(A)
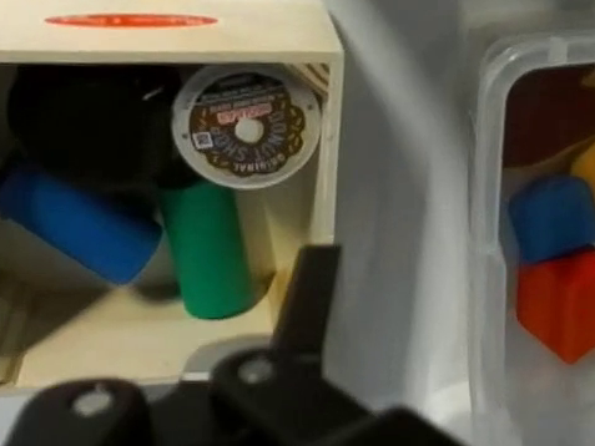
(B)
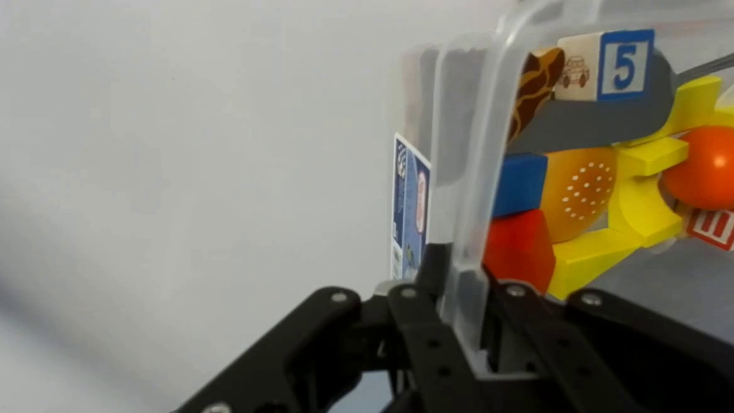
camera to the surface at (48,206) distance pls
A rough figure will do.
0.32 m

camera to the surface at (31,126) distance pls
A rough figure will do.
0.28 m

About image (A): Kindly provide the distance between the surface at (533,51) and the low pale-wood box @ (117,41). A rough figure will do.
0.13 m

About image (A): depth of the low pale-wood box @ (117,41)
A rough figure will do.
0.29 m

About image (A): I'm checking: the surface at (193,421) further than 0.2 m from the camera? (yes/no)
No

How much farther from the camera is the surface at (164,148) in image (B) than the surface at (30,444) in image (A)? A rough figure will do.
0.21 m

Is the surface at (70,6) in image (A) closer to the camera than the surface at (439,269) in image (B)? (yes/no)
No

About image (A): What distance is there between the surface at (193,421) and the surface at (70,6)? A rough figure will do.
0.24 m

